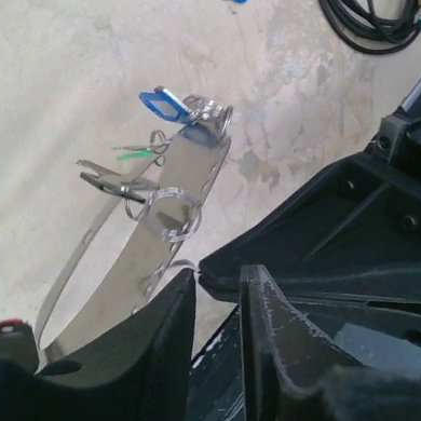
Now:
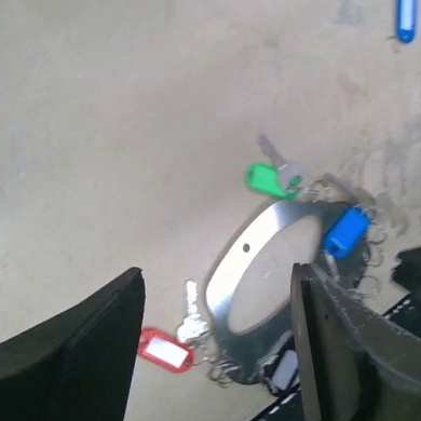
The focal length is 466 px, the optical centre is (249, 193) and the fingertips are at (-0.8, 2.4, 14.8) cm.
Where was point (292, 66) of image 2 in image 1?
[130, 45]
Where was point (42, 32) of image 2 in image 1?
out of view
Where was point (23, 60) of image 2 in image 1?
out of view
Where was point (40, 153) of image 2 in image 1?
out of view
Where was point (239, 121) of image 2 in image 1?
[88, 111]
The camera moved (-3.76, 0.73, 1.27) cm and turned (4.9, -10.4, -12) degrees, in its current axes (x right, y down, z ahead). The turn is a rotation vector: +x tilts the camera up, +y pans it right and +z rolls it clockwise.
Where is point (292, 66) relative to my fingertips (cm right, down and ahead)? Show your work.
Same point in image 1: (130, 45)
Lens distortion: small
Corrected for the turn = (130, 45) rotated by (-4.9, 10.4, 12) degrees = (246, 79)
Disparity in x = 246 - 292 = -46 px
Pixels from centre = 246 - 249 = -3 px
Depth = (focal length * move right - pixels from centre * move ahead) / disparity = (466 * (-3.76) - (-3) * 1.27) / (-46) = (-1752.16 - (-3.81)) / (-46) = -1748.35 / (-46) = 38.0 cm
Right of the camera = (x - centre x) * depth / focal length = (292 - 249) * 38.0 / 466 = 3.5 cm
Down from the camera = (y - centre y) * depth / focal length = (66 - 193) * 38.0 / 466 = -10.4 cm
Offset = (right, down, depth) - fingertips = (3.5, -10.4, 38.0) - (-0.8, 2.4, 14.8) = (4.3, -12.8, 23.2) cm
Between the fingers? no
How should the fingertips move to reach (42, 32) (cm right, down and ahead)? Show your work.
Same point in image 1: out of view, so can't triangulate
Depth by eye: about 30.9 cm
Right of the camera = (x - centre x) * depth / focal length = (42 - 249) * 30.9 / 466 = -13.7 cm
Down from the camera = (y - centre y) * depth / focal length = (32 - 193) * 30.9 / 466 = -10.7 cm
Offset = (right, down, depth) - fingertips = (-13.7, -10.7, 30.9) - (-0.8, 2.4, 14.8) = (-12.9, -13.1, 16.1) cm
Between the fingers? no
